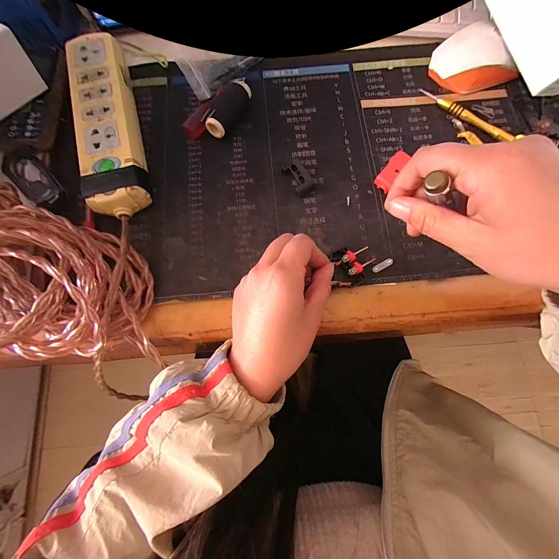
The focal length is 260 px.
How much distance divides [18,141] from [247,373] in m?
0.340

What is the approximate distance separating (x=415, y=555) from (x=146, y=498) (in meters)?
0.186

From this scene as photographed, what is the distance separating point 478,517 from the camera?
0.177m

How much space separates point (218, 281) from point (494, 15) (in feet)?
1.313

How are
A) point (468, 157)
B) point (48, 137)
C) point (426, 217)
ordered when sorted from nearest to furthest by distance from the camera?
point (468, 157), point (426, 217), point (48, 137)

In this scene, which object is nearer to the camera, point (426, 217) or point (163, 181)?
point (426, 217)

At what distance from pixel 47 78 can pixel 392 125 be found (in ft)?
1.258

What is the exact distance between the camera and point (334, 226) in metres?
0.266

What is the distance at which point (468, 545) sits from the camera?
6.49 inches

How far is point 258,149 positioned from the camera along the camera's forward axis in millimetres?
286

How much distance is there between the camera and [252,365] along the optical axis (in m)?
0.186

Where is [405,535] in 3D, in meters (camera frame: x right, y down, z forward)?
(0.091, 0.187, 0.188)

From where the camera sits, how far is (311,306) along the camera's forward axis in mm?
207

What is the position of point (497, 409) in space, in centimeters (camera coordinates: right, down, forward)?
(80.0, 47.8, 94.6)

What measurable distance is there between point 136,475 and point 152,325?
0.385 ft

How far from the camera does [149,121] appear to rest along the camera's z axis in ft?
0.982

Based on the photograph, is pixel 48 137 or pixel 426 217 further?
pixel 48 137

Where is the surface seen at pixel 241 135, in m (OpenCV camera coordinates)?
(-0.043, -0.162, 0.291)

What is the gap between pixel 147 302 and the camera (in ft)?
0.802

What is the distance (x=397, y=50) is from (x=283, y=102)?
158 mm

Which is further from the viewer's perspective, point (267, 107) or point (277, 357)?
point (267, 107)

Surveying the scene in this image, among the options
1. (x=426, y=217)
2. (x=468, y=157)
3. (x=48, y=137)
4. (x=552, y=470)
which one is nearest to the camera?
(x=468, y=157)

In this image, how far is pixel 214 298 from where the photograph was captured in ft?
0.822
